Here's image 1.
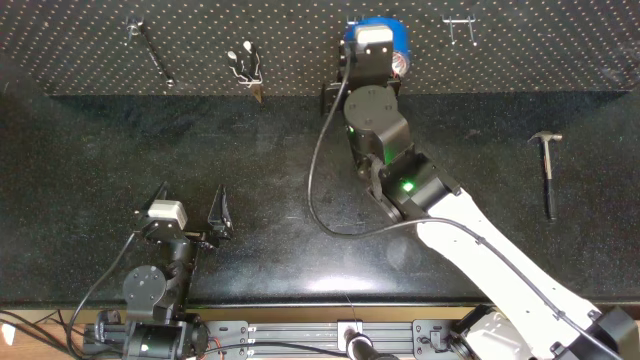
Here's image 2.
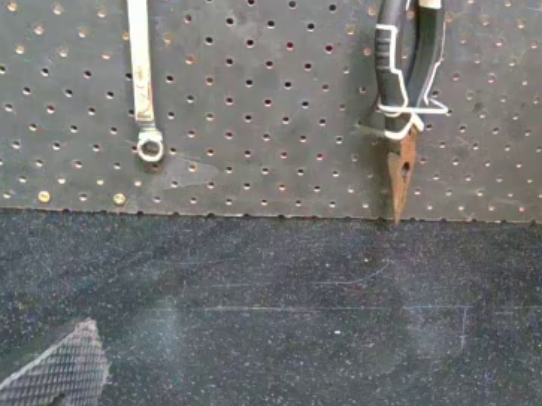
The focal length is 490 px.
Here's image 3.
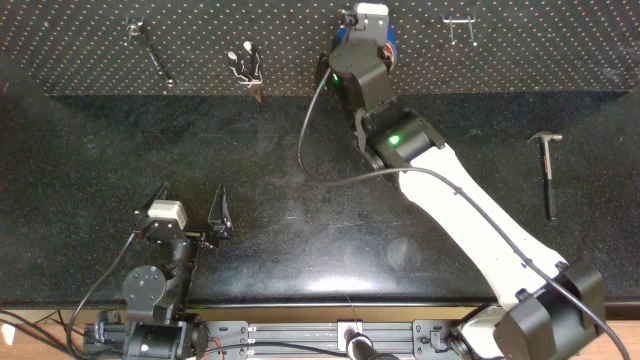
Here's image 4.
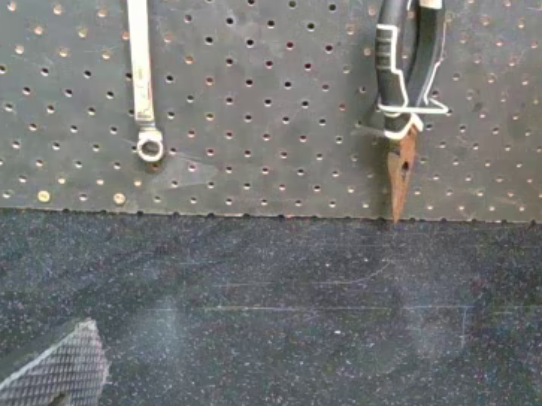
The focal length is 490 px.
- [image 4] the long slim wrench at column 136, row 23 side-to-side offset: left by 13.1 cm
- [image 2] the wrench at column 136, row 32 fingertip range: 26.2 cm
